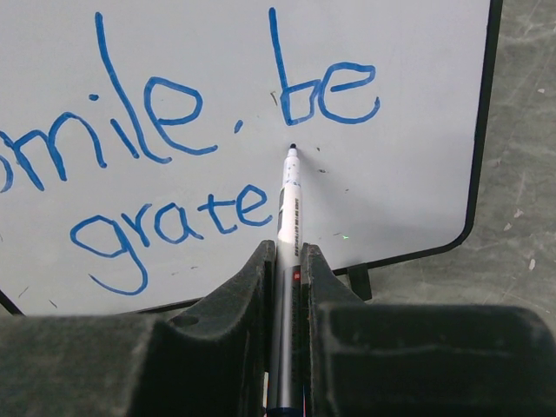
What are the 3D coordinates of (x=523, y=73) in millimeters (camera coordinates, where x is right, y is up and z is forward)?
(215, 119, 312)

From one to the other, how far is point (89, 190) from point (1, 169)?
3.9 centimetres

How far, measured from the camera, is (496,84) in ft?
1.020

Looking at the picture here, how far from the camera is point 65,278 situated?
0.237 m

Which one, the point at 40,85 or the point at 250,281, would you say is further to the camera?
the point at 40,85

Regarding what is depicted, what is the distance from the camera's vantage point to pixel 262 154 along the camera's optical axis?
19.6 cm

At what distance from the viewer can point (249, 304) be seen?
0.088 meters

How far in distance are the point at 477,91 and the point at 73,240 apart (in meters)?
0.232

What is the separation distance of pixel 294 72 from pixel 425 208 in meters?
0.114

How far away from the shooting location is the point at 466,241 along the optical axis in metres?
0.273

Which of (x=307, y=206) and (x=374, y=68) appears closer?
(x=374, y=68)

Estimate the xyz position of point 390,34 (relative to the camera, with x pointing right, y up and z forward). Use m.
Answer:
(0.050, 0.078, 0.164)

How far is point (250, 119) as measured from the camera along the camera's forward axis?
18.4cm

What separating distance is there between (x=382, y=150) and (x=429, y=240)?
3.07 inches

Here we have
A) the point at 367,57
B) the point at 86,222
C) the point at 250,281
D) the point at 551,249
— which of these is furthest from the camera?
the point at 551,249

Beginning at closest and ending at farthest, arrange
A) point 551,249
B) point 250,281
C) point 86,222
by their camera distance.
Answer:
point 250,281 < point 86,222 < point 551,249

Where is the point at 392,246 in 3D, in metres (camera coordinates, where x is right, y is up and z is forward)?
(0.074, -0.024, 0.239)

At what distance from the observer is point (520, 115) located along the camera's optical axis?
300 mm

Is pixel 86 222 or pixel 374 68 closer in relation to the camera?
pixel 374 68

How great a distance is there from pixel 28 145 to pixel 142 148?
0.052 m

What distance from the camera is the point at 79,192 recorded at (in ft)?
0.668

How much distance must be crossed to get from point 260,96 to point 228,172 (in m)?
0.044

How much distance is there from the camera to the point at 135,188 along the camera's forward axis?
0.204 meters
